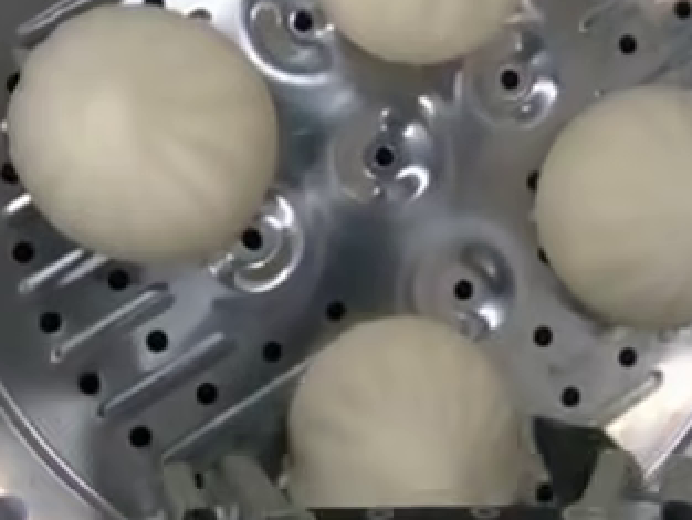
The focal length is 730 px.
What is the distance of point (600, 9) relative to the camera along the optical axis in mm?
247

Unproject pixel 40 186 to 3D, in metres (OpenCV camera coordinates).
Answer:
(-0.083, -0.020, 0.202)

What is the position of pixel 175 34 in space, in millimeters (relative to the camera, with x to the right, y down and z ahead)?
(-46, -61, 202)

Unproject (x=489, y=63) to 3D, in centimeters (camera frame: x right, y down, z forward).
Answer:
(4.9, -6.6, 24.4)

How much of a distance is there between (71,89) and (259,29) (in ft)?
0.233

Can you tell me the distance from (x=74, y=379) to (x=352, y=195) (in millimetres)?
105

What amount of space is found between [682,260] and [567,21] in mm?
96

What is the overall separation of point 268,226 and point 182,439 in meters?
0.073

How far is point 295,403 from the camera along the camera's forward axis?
244 mm

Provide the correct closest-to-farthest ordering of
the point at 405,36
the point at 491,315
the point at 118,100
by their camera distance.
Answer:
the point at 118,100, the point at 405,36, the point at 491,315

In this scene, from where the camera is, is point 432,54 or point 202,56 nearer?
point 202,56

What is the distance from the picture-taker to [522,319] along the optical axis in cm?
24.2

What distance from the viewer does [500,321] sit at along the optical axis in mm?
241

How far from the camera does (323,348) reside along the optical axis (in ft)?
0.780

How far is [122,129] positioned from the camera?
0.191m

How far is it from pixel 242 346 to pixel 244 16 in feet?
0.352

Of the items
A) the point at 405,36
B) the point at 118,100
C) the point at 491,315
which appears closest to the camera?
the point at 118,100

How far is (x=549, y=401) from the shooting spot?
241 millimetres

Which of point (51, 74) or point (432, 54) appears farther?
point (432, 54)

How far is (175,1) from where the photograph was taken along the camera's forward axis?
24.0cm

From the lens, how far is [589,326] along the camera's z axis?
241mm

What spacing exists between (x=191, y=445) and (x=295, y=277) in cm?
6.3

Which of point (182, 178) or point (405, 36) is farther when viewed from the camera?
point (405, 36)
